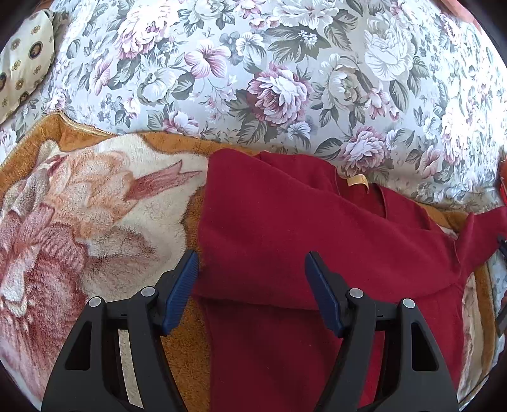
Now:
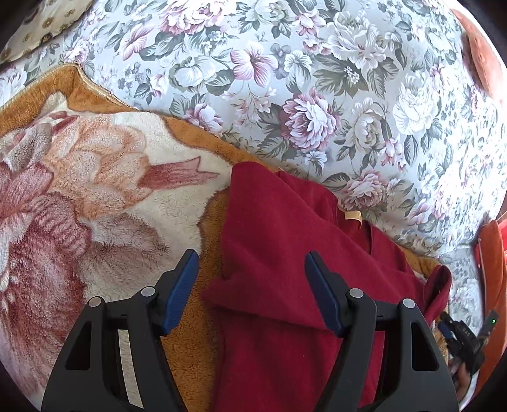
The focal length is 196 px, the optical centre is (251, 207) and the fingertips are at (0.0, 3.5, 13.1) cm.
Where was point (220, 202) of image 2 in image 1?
[202, 197]
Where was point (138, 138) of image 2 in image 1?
[122, 159]
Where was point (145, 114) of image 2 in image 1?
[124, 136]
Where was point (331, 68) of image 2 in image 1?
[284, 38]
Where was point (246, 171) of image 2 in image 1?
[221, 161]
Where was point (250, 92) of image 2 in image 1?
[212, 86]
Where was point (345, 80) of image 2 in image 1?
[302, 45]
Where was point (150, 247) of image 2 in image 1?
[137, 252]
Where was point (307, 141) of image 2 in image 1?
[283, 116]
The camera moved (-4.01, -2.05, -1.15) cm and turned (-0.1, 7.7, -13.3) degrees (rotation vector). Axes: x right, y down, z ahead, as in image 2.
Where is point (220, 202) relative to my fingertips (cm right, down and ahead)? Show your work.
Match in image 1: (202, 197)
Lens distortion: small
Without the rotation = (202, 197) rotated by (0.1, -7.7, 13.3) degrees = (177, 182)
Parallax in x = 177 − 220 = -43 px
Pixels from centre = 177 − 251 = -74 px
Depth = (focal length × move right − pixels from centre × move ahead) / parallax = (196 × (-4.01) − (-74) × (-1.15)) / (-43) = (-785.96 − 85.1) / (-43) = -871.06 / (-43) = 20.3 cm
Right of the camera = (x − centre x) × depth / focal length = (220 − 251) × 20.3 / 196 = -3.2 cm
Down from the camera = (y − centre y) × depth / focal length = (202 − 207) × 20.3 / 196 = -0.5 cm
Offset = (right, down, depth) − fingertips = (-3.2, -0.5, 20.3) − (0.0, 3.5, 13.1) = (-3.2, -4.0, 7.2) cm
Between the fingers? no
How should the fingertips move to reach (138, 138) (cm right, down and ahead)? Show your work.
Match in image 1: (122, 159)
Lens distortion: too large to triangulate
Estimated depth ≈ 20.1 cm
Right of the camera ≈ -13.8 cm
Down from the camera ≈ -8.5 cm
Offset = (right, down, depth) − fingertips = (-13.8, -8.5, 20.1) − (0.0, 3.5, 13.1) = (-13.8, -12.0, 7.0) cm
Between the fingers? no
